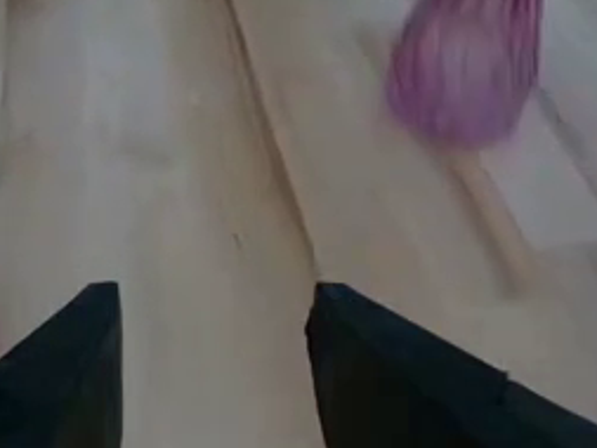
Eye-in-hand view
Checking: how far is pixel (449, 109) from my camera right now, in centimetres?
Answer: 37.8cm
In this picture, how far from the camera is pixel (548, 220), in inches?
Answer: 14.1in
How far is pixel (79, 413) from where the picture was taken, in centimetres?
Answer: 6.8cm
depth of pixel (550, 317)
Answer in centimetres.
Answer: 32.3cm
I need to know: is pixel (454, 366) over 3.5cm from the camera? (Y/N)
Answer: Y
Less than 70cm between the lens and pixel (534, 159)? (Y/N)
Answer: Y
